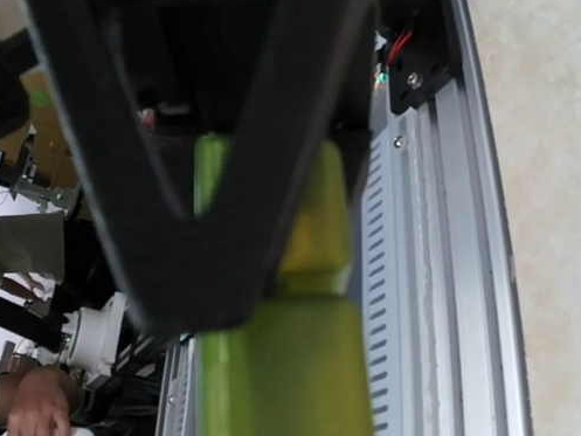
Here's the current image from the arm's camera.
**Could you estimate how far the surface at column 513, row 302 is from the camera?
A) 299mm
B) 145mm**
A

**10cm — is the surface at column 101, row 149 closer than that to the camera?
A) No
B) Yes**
B

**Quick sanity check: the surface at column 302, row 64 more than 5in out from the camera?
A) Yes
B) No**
B

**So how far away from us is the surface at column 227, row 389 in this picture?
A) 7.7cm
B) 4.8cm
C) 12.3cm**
A

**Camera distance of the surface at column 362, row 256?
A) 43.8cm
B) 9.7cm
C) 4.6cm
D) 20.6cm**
A

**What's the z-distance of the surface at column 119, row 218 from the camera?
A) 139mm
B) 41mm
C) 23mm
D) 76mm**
D

